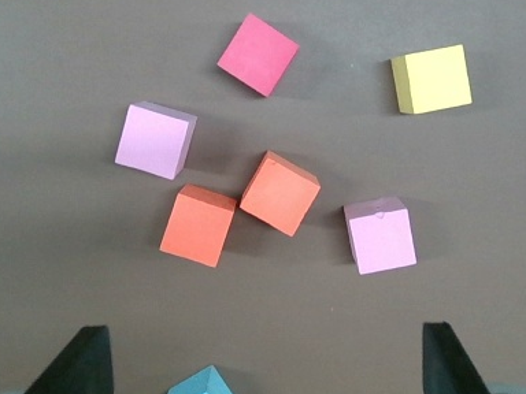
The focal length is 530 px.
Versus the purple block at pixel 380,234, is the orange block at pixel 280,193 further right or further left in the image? Left.
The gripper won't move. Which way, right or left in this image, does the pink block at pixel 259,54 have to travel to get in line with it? Right.
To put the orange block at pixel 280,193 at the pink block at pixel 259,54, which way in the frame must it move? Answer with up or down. Up.
